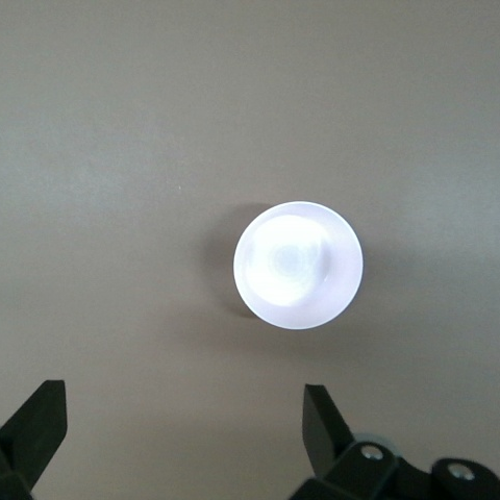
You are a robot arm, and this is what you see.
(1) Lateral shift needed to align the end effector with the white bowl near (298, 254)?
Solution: 9.9cm right
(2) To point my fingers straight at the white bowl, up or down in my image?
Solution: up
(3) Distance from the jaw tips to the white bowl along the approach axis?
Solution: 25.0cm
